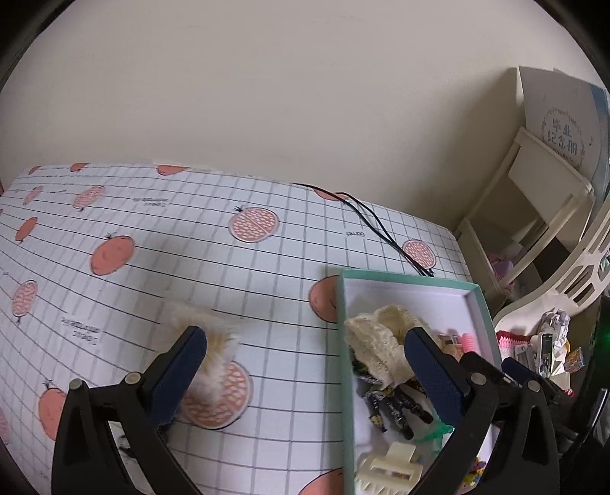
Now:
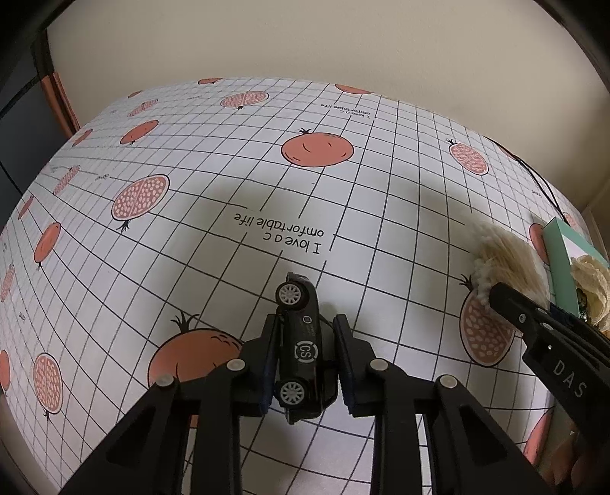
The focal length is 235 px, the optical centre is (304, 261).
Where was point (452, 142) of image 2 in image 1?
[241, 209]
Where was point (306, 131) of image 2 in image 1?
[110, 237]
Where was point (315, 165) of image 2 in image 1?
[104, 273]
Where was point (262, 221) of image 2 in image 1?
[73, 322]
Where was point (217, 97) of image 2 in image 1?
[73, 193]
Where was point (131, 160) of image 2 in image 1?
[20, 261]
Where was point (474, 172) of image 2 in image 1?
[250, 240]
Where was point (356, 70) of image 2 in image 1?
[185, 141]
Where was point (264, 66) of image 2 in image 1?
[119, 146]
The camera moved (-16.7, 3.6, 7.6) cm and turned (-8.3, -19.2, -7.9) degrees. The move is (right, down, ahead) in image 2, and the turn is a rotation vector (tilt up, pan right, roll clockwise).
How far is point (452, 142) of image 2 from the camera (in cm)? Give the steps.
Same point in image 1: (241, 209)
Lens distortion: too large to triangulate
Depth ≈ 23.7 cm
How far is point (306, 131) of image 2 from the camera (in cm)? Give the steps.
Same point in image 1: (110, 237)
Lens distortion: too large to triangulate
Depth ≈ 22.4 cm
